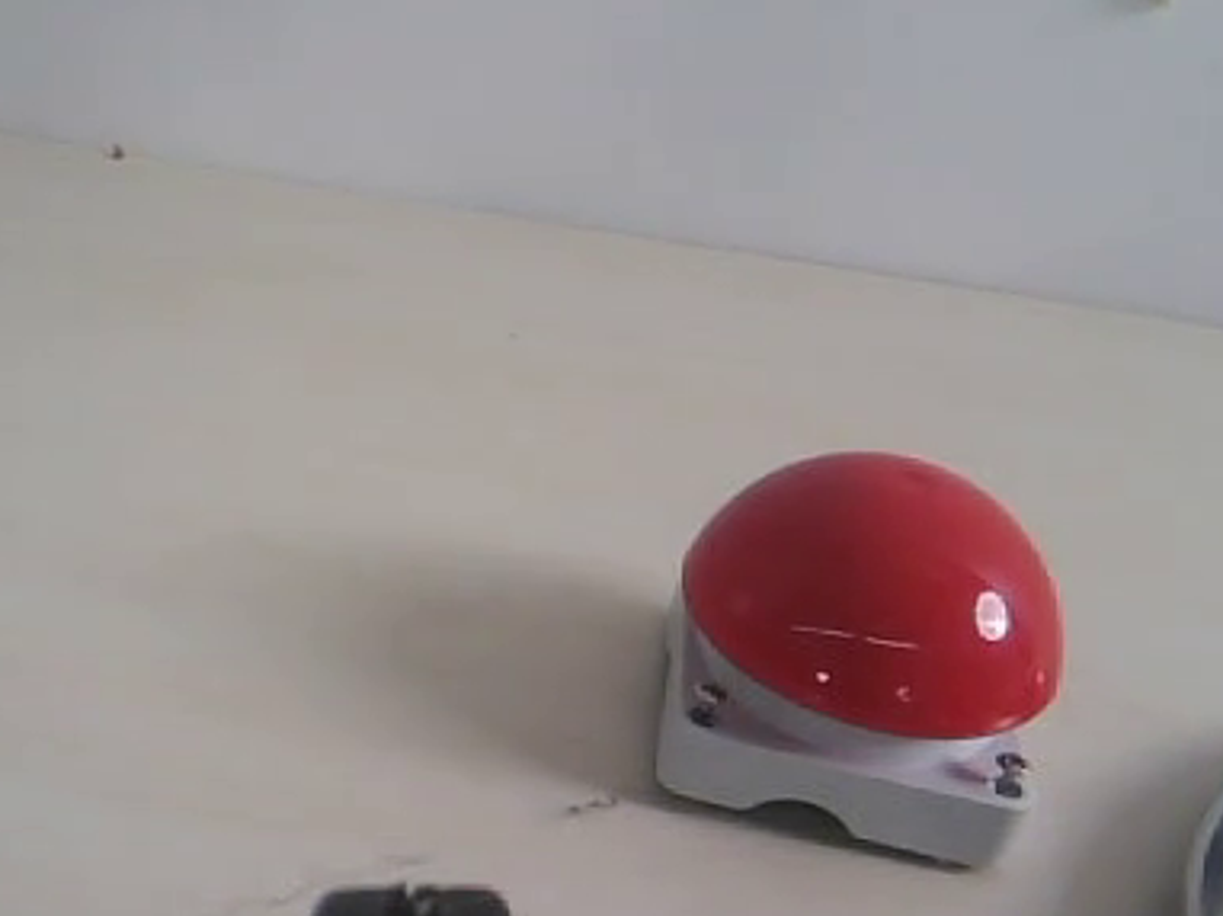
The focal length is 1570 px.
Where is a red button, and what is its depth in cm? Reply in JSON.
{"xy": [859, 581], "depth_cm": 35.2}
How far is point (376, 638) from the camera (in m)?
0.435
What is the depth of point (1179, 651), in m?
0.462
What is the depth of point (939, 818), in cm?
36.5
